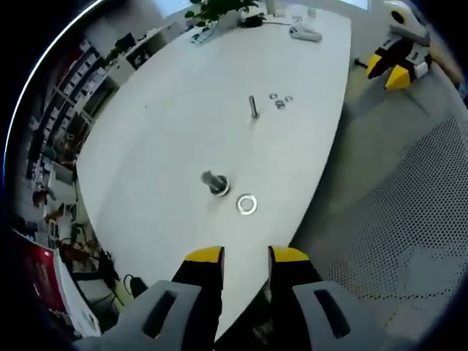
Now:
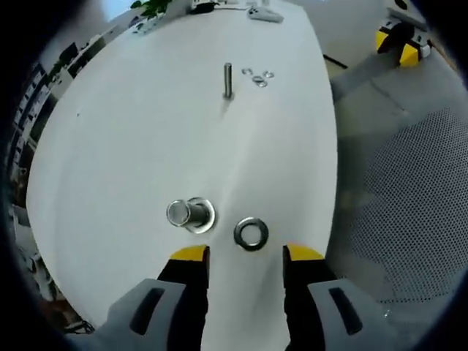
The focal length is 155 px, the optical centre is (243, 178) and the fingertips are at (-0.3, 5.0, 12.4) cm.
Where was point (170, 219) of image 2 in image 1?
[201, 178]
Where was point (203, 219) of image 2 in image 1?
[221, 187]
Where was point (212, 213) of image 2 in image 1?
[227, 185]
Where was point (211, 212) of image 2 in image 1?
[227, 184]
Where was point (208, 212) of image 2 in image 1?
[225, 184]
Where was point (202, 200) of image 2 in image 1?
[223, 178]
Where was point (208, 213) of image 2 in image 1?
[225, 184]
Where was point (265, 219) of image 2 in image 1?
[258, 198]
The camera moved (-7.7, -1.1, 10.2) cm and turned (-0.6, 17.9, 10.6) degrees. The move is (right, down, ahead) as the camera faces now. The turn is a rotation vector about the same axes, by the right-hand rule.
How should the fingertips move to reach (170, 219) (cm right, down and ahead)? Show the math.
Same point in image 1: (201, 178)
Lens distortion: too large to triangulate
Depth: about 9.3 cm
Right of the camera: about -4.9 cm
Down from the camera: about 2.8 cm
Offset = (right, down, depth) - fingertips = (-4.9, 2.8, 9.3) - (-0.3, 5.0, 12.4) = (-4.6, -2.2, -3.1) cm
Between the fingers? no
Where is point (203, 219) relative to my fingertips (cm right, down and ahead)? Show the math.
Same point in image 1: (221, 187)
Lens distortion: small
With the camera's turn undone = (221, 187) rotated by (0.6, -17.9, -10.6) degrees = (170, 195)
Parallax in x = 170 - 203 = -33 px
Pixels from centre = 170 - 243 = -73 px
Depth = (focal length * move right - pixels from centre * move ahead) / parallax = (155 * (-7.7) - (-73) * 10.2) / (-33) = (-1193.5 - (-744.6)) / (-33) = -448.9 / (-33) = 13.6 cm
Right of the camera: about -3.7 cm
Down from the camera: about 3.7 cm
Offset = (right, down, depth) - fingertips = (-3.7, 3.7, 13.6) - (-0.3, 5.0, 12.4) = (-3.4, -1.3, 1.2) cm
Between the fingers? maybe
